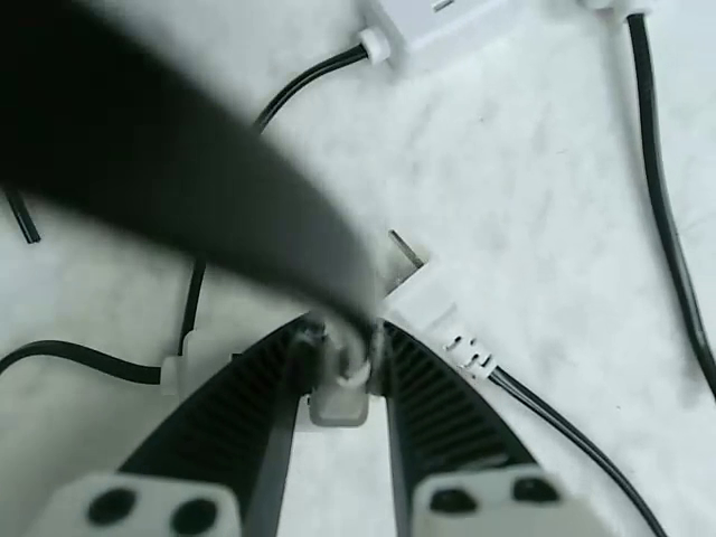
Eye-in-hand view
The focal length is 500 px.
the depth at the small plug at (337, 401)?
Approx. 0.122 m
Between the surface at (581, 274) and the surface at (113, 512), which is further from where the shot was taken?
The surface at (581, 274)
Give me the range from the camera to the surface at (433, 487).
Approx. 0.078 m
is the surface at (656, 142) further away than 0.4 m from cam
Return a boolean.
False
distance from camera to the surface at (625, 239)?
Approx. 0.163 m
Roughly how far is the small plug at (337, 401) from the surface at (433, 487) in the actual scene?
Approx. 0.048 m
So how far away from us is the surface at (393, 246) in this picture?
Approx. 0.163 m
